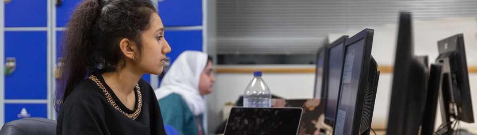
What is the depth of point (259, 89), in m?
2.152
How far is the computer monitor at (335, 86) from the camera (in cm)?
179.4
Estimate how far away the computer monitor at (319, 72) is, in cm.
247.3
